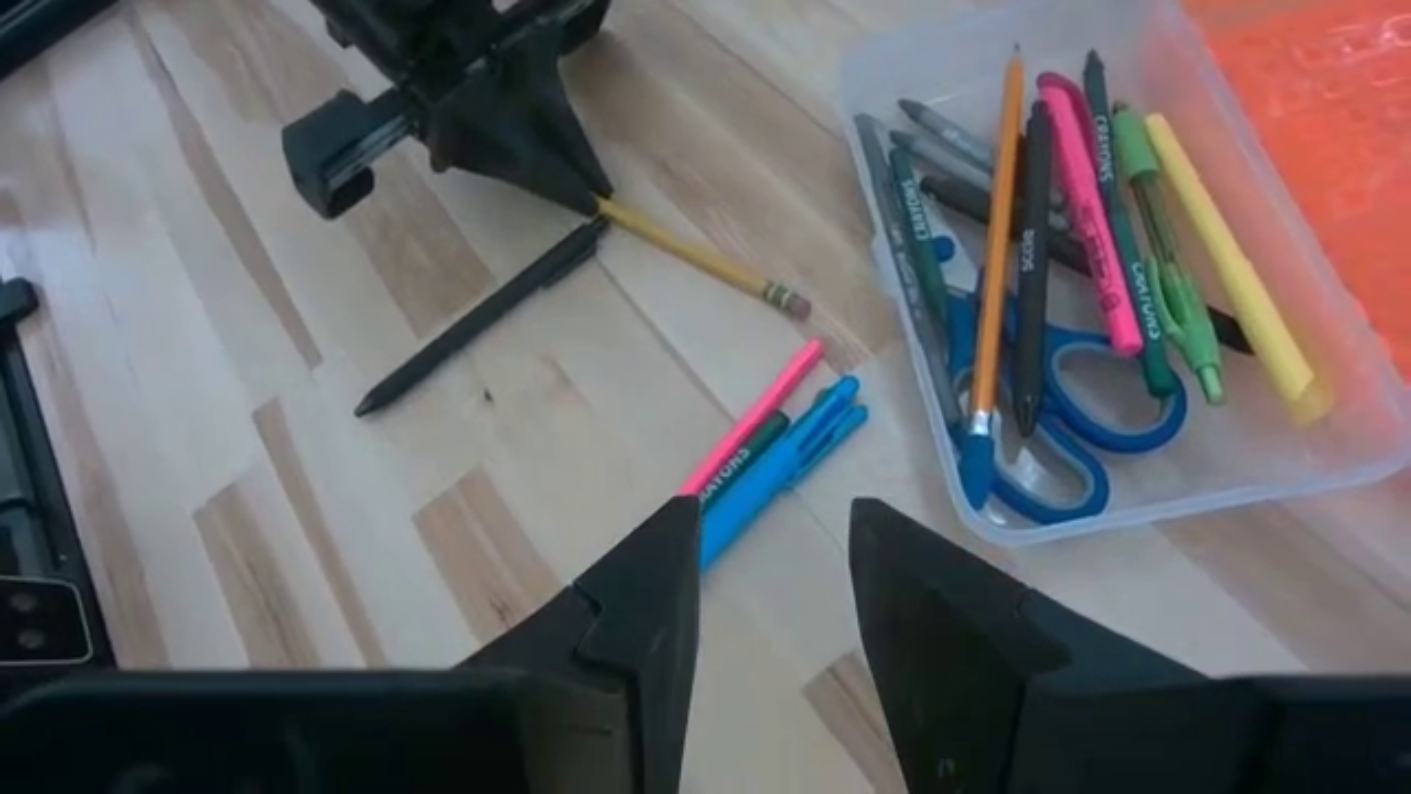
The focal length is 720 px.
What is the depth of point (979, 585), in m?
0.075
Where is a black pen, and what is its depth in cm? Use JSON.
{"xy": [576, 250], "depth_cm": 33.4}
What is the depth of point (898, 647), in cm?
8.5
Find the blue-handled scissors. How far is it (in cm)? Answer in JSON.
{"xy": [1070, 428], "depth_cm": 25.3}
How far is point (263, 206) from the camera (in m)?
0.394
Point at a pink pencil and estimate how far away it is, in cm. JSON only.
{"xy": [805, 360], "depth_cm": 28.9}
